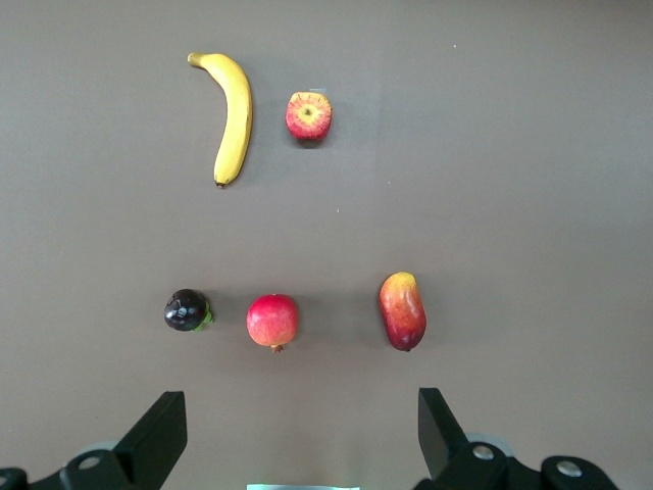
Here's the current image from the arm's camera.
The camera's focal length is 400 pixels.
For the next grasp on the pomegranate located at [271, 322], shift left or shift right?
Left

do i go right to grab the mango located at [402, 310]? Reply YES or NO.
YES

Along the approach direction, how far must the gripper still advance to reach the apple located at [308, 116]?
Roughly 38.7 cm

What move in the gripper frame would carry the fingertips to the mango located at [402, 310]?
Right by 11.7 cm, down by 6.5 cm, forward by 41.6 cm

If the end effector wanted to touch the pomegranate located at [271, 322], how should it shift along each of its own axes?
Left by 7.3 cm, down by 7.7 cm, forward by 39.7 cm

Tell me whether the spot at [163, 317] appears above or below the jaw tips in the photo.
Above

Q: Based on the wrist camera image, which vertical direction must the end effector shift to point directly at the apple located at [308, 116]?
Up

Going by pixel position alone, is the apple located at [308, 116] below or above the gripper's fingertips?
Above

